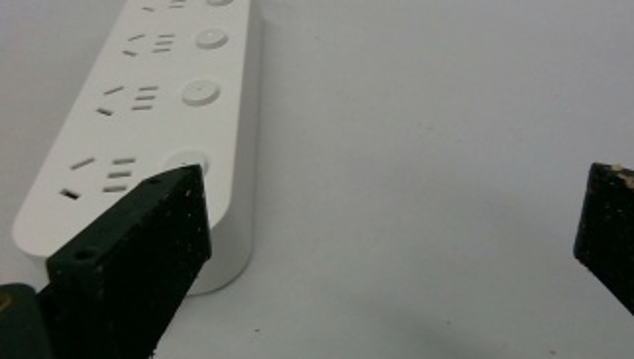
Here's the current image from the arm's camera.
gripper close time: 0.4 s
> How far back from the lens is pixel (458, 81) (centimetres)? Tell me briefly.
22.3 cm from the camera.
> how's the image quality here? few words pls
Dim, slightly soft and grainy
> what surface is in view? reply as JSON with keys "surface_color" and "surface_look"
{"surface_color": "light grey", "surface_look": "plain and flat with a few small specks"}
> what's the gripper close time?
The gripper close time is 0.4 s.
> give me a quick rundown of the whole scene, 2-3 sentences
A white power strip with slotted outlets and round buttons lies on the left side of a plain light grey surface. Two dark gripper fingers reach in from the left and right edges, with the left one overlapping the near end of the strip. The area between the fingers is mostly empty.
